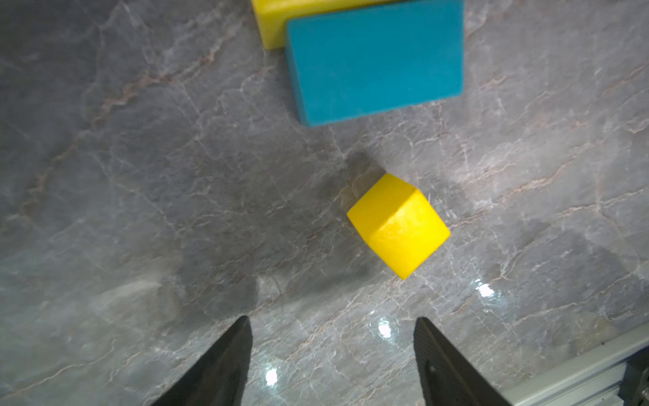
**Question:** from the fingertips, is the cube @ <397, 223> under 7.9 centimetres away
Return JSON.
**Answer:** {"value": true}

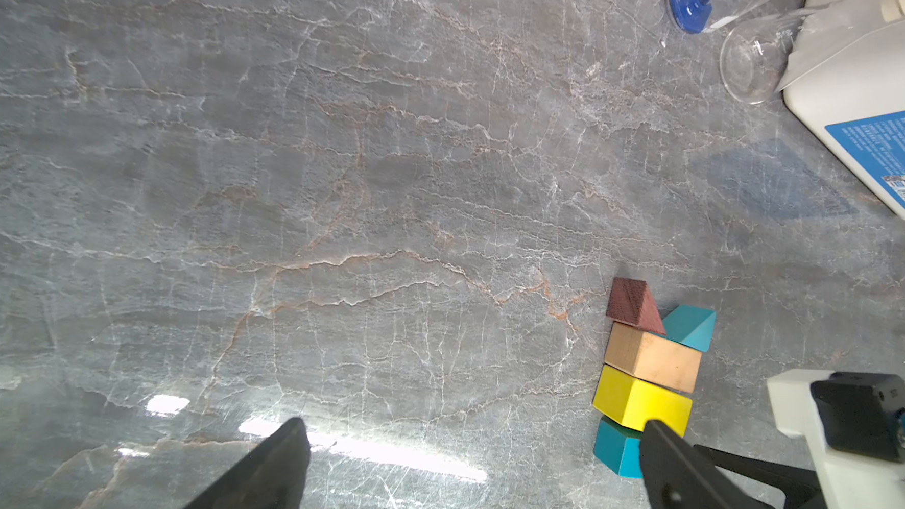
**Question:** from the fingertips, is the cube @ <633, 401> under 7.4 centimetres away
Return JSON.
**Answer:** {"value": false}

